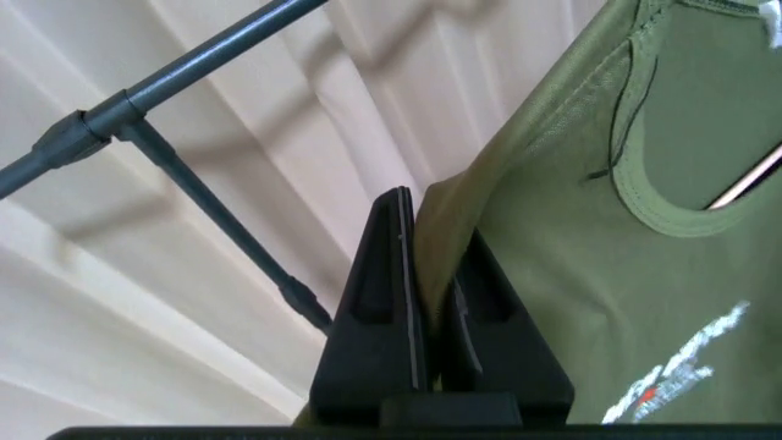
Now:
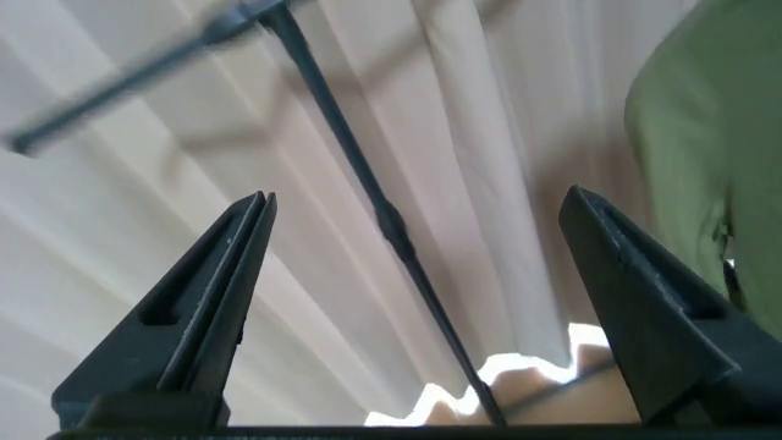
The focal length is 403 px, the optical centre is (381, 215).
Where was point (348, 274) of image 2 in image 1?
[279, 320]
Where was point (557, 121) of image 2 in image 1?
[462, 157]
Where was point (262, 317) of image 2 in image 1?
[195, 375]
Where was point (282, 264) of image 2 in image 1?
[204, 328]
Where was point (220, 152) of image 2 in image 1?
[113, 232]
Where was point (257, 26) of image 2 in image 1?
[108, 138]
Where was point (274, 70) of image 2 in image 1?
hidden
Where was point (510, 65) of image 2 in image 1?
[407, 111]
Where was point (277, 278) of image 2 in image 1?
[202, 340]
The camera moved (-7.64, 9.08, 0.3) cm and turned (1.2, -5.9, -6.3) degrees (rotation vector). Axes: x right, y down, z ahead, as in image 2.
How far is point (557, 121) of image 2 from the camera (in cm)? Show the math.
Match in image 1: (462, 157)
Lens distortion: small
Corrected for the turn = (462, 157) rotated by (-1.2, 5.9, 6.3) degrees = (512, 176)
Disparity in y = 176 − 121 = 55 px
Pixels from centre = 176 − 215 = -39 px
Depth = (focal length × move down − pixels from centre × move ahead) ÷ disparity = (403 × 9.08 − (-39) × 0.3) ÷ 55 = (3659.24 − (-11.7)) ÷ 55 = 3670.94 ÷ 55 = 66.7 cm
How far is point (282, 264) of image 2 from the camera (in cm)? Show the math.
Match in image 1: (204, 328)
Lens distortion: small
Corrected for the turn = (204, 328) rotated by (-1.2, 5.9, 6.3) degrees = (239, 315)
Disparity in y = 315 − 264 = 51 px
Pixels from centre = 315 − 215 = 100 px
Depth = (focal length × move down − pixels from centre × move ahead) ÷ disparity = (403 × 9.08 − 100 × 0.3) ÷ 51 = (3659.24 − 30) ÷ 51 = 3629.24 ÷ 51 = 71.2 cm
